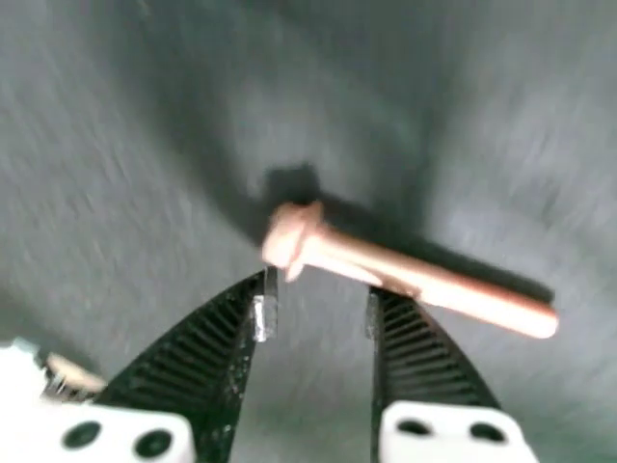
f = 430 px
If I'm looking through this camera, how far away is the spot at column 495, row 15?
0.081 meters
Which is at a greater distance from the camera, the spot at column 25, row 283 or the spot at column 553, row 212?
The spot at column 25, row 283
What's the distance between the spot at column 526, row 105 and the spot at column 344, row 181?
0.043 meters
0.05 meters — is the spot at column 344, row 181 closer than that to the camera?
No
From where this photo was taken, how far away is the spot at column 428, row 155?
0.100 meters
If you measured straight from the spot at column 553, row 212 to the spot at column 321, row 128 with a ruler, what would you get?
0.058 meters
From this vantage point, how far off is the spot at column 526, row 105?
0.089 meters
